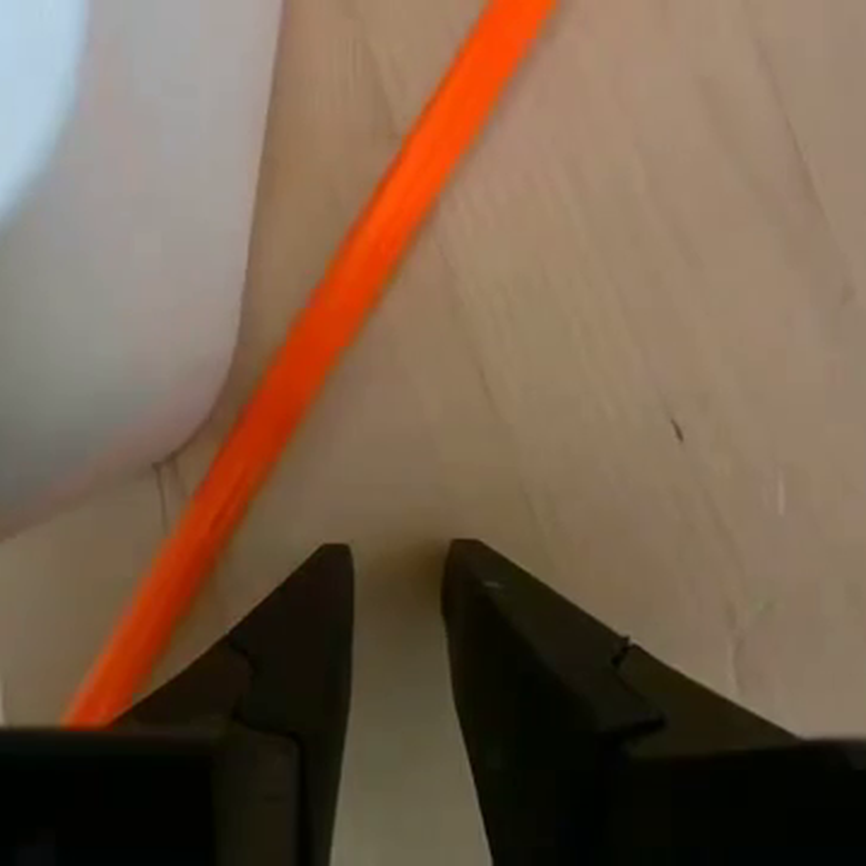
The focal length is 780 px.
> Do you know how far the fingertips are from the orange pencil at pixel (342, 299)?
The gap between the jaw tips and the orange pencil at pixel (342, 299) is about 0.04 meters.
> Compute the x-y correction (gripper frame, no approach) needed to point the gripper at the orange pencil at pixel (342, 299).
In the gripper frame, pointing the fingers straight at the orange pencil at pixel (342, 299) calls for a shift of 0.01 meters left and 0.04 meters up.
